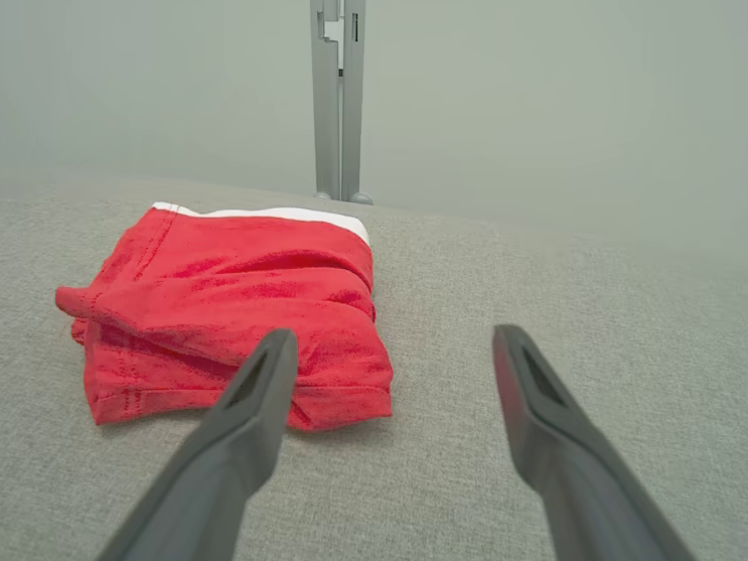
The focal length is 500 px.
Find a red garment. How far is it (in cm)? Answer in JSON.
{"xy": [213, 277], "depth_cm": 27.1}
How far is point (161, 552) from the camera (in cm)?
6.1
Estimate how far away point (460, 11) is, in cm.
65.7
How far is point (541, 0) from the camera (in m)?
0.630
